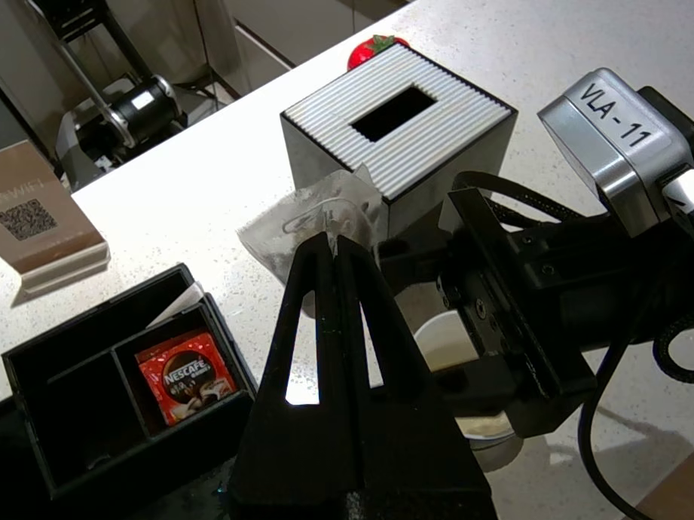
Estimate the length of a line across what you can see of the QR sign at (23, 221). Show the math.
Physical size ~ 4.6 cm
Edge pixels: (5, 229), (48, 211)
Size in the image = sqrt((48 - 5)**2 + (229 - 211)**2) = 47 px
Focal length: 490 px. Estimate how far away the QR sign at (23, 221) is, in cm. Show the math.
Depth = focal length * physical size / size in the image = 490 * 4.6 / 47 = 48.0 cm
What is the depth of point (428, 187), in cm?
35.8
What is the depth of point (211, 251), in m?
0.527
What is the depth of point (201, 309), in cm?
39.9
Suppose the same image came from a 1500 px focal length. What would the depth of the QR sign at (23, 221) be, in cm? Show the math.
Depth = focal length * physical size / size in the image = 1500 * 4.6 / 47 = 146.8 cm
